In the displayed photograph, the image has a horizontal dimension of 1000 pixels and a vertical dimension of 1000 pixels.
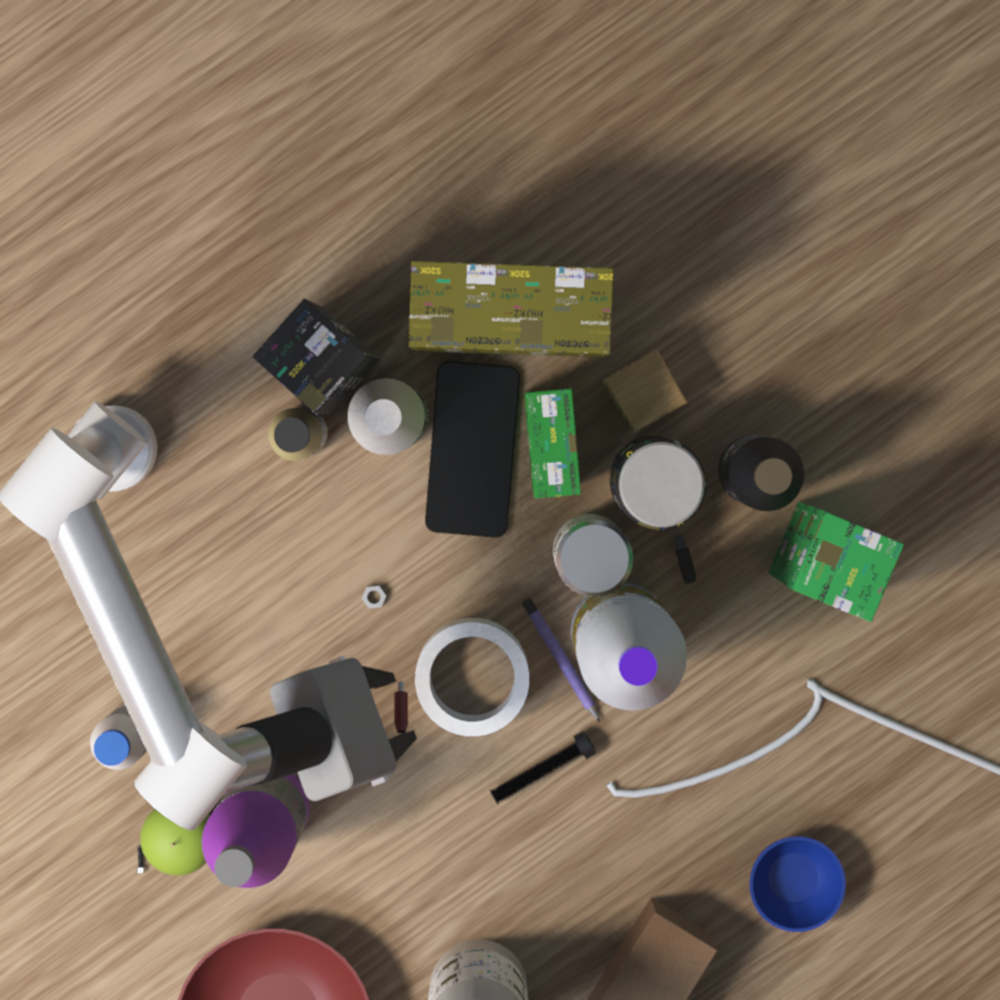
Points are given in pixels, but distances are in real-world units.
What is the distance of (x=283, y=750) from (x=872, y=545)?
1.698 feet

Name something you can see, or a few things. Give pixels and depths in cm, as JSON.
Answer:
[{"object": "pen", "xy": [560, 657], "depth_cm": 232.7}, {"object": "box", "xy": [315, 357], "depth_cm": 211.7}]

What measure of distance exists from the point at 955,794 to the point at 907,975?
17.0 centimetres

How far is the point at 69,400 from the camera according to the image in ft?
7.635

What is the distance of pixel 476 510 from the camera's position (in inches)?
91.46

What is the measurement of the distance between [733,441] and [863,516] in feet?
0.445

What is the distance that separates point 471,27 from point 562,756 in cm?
65.7

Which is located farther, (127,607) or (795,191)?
(795,191)

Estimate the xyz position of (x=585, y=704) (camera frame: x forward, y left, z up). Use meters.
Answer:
(2.330, -0.077, -0.184)

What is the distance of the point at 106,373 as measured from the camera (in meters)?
2.326

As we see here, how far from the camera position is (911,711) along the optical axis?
2.339 metres

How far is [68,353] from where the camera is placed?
7.629ft

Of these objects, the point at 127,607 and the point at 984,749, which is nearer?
the point at 127,607

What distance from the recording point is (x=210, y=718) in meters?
2.339

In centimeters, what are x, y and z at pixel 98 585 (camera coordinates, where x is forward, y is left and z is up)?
(188.2, 29.2, -6.2)

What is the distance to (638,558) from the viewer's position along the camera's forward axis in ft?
7.655

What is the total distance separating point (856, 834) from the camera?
2344 mm
